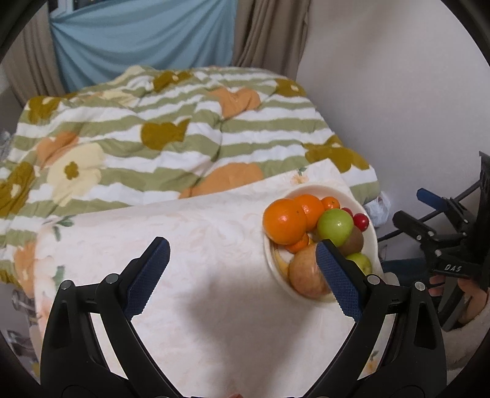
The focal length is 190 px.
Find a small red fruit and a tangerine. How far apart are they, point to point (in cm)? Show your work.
Small red fruit: at (361, 221), depth ≈ 26.0 cm
Tangerine: at (283, 219), depth ≈ 21.4 cm
Offset across the image ≈ 14.7 cm
Depth offset = 26.0 − 21.4 = 4.6 cm
Straight-line distance = √(offset across the image² + depth offset²) = √(14.7² + 4.6²) = 15.4 cm
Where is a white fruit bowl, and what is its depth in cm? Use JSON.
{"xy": [320, 191], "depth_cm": 30.4}
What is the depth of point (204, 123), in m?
0.597
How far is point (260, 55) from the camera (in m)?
1.058
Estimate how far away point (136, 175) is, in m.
0.509
